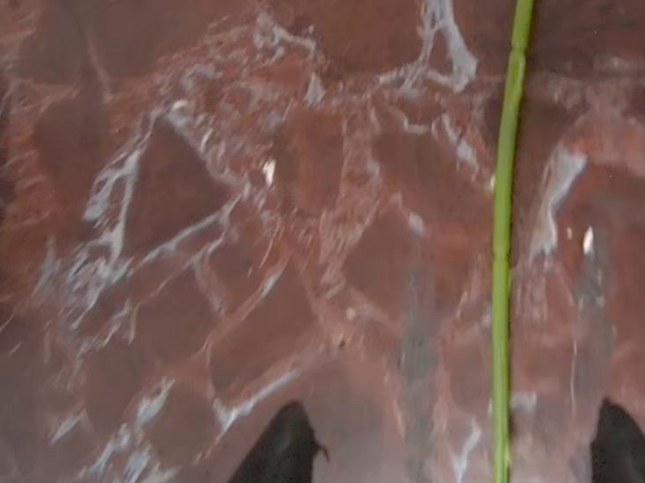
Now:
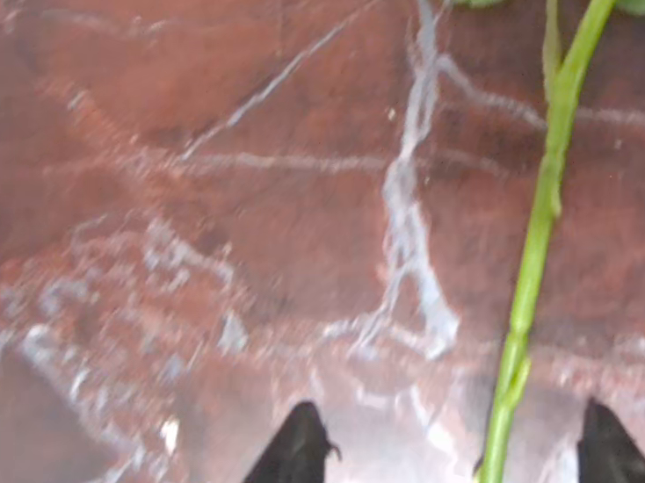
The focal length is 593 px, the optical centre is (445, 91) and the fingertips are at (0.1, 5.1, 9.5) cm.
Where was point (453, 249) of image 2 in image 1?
[471, 8]
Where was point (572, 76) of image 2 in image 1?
out of view
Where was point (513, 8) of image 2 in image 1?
out of view
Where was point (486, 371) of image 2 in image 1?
[497, 97]
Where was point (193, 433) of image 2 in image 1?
[286, 168]
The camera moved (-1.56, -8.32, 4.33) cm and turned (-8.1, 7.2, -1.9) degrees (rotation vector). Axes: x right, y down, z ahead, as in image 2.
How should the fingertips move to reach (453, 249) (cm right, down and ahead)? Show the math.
Match in image 1: (471, 8)
Lens distortion: small
With the camera's turn undone = (471, 8) rotated by (8.1, -7.2, 1.9) degrees = (400, -80)
Shift in y = -80 - 249 = -329 px
Pixels from centre = -80 - 91 = -171 px
Depth = (focal length × move down - pixels from centre × move ahead) / shift = (593 × (-8.32) - (-171) × 4.33) / (-329) = (-4933.76 - (-740.43)) / (-329) = -4193.33 / (-329) = 12.7 cm
Right of the camera ≈ 0.2 cm
Down from the camera ≈ 3.2 cm
Offset = (right, down, depth) - fingertips = (0.2, 3.2, 12.7) - (0.1, 5.1, 9.5) = (0.1, -1.9, 3.2) cm
Would closing now pinch that exact spot? no
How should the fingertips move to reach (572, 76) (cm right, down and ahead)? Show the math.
Match in image 1: out of view, so can't triangulate
Estimated depth ≈ 12.2 cm
Right of the camera = (x - centre x) × depth / focal length = (572 - 445) × 12.2 / 593 = 2.6 cm
Down from the camera = (y - centre y) × depth / focal length = (76 - 91) × 12.2 / 593 = -0.3 cm
Offset = (right, down, depth) - fingertips = (2.6, -0.3, 12.2) - (0.1, 5.1, 9.5) = (2.5, -5.4, 2.7) cm
Would closing now pinch that exact spot? no
